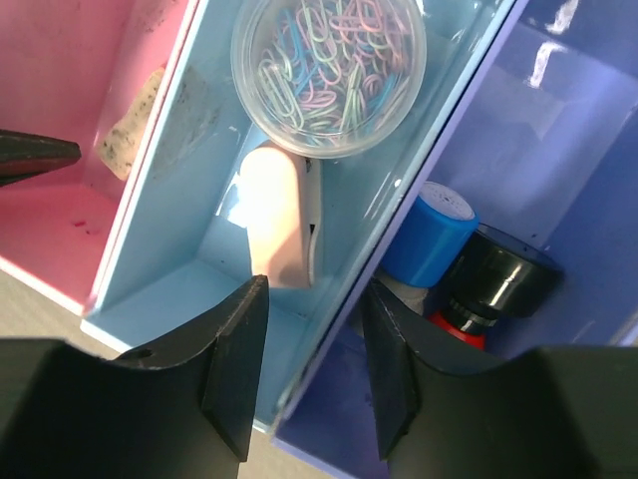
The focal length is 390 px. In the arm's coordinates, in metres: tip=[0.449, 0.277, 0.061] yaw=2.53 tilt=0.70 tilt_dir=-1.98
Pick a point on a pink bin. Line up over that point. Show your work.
Pink bin: pixel (78, 57)
Spot straight below the gripper: (314, 284)
Gap right in the image ≈ -0.108 m
Gap up in the image ≈ 0.091 m
Image right, in the arm's axes = (cos(yaw), sin(yaw)) = (cos(2.53), sin(2.53)) = (-0.819, 0.574)
Image up, in the arm's axes = (-sin(yaw), cos(yaw)) = (-0.574, -0.819)
Move = gap right * image right + gap up * image up = -0.108 * (-0.819, 0.574) + 0.091 * (-0.574, -0.819) = (0.036, -0.137) m
Target = tip + move = (0.449, 0.277) + (0.036, -0.137) = (0.485, 0.140) m
Length of the move = sqrt(0.036^2 + (-0.137)^2) = 0.142 m
Lined up to begin with (within 0.02 m)? 0.142 >= 0.02, so no
